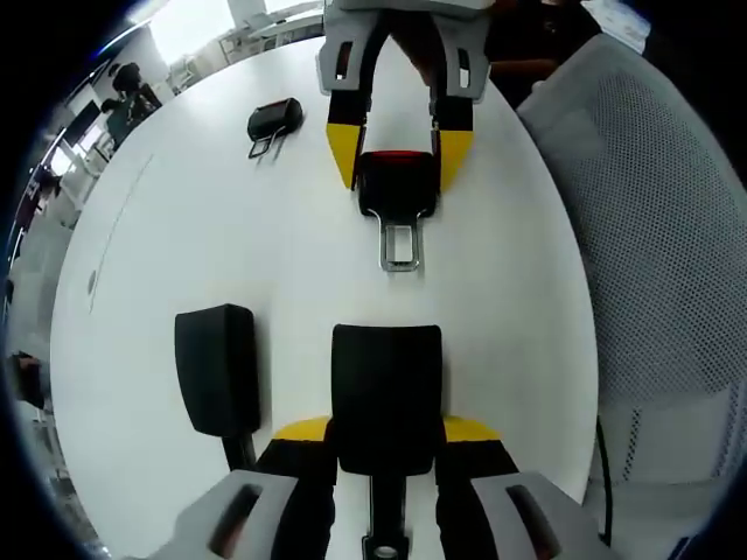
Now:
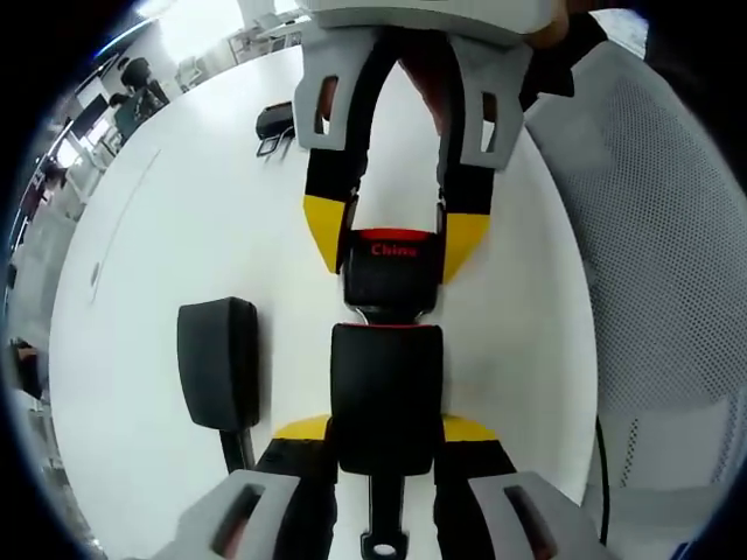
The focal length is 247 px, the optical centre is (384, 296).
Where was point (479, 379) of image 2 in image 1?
[479, 379]
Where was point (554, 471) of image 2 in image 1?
[556, 471]
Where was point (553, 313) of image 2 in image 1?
[553, 310]
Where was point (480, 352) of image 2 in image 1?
[480, 352]
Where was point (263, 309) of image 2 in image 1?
[260, 315]
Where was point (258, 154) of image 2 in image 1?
[250, 156]
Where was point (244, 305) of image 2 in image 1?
[241, 311]
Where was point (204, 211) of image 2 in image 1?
[198, 215]
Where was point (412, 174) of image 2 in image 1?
hidden
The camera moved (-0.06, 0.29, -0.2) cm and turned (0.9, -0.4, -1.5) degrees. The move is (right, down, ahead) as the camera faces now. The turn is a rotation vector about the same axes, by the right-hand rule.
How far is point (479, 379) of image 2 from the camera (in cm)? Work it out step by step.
In image 1: (479, 379)
Lens distortion: too large to triangulate
Depth ≈ 12.7 cm
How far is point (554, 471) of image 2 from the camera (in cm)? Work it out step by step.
In image 1: (556, 471)
Lens distortion: too large to triangulate
Depth ≈ 10.5 cm
